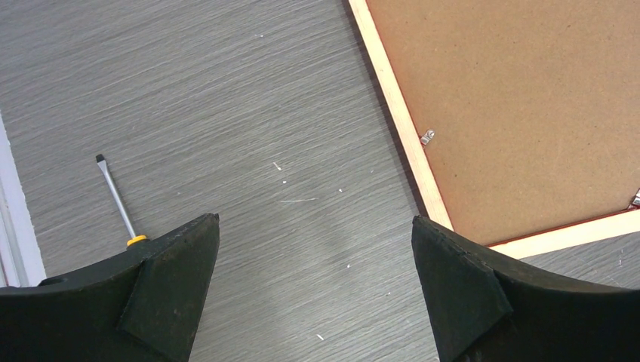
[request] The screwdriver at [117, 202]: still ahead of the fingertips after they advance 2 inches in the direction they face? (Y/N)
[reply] Y
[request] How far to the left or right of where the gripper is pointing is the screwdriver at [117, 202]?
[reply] 7.7 inches to the left
